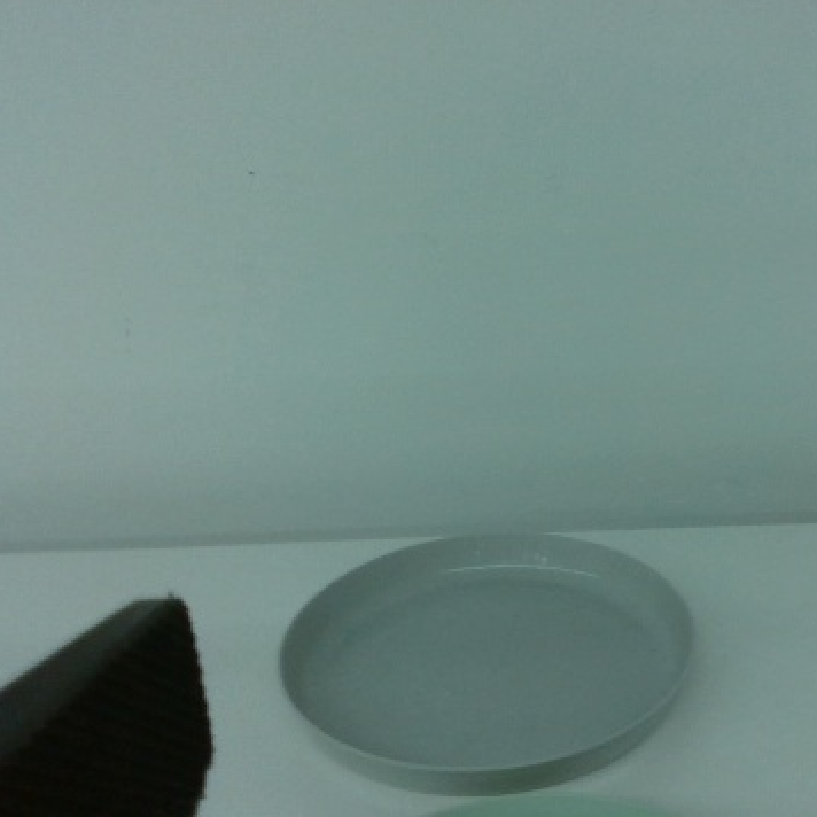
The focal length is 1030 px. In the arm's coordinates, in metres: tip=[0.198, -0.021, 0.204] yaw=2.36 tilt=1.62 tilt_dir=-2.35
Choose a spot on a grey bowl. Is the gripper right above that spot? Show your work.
Grey bowl: at (487, 659)
Spot straight below the gripper: below the picture
Error right in the picture ≈ -0.048 m
Error up in the picture ≈ 0.337 m
Picture right, in the arm's axes = (cos(yaw), sin(yaw)) = (cos(2.36), sin(2.36)) = (-0.710, 0.704)
Picture up, in the arm's axes = (-sin(yaw), cos(yaw)) = (-0.704, -0.710)
Move = error right · picture right + error up · picture up = -0.048 · (-0.710, 0.704) + 0.337 · (-0.704, -0.710) = (-0.203, -0.273) m
New position = tip + move = (0.198, -0.021) + (-0.203, -0.273) = (-0.005, -0.294) m
Length of the move = √((-0.203)² + (-0.273)²) = 0.340 m
Lined up (within 0.02 m)? 0.340 ≥ 0.02, so no
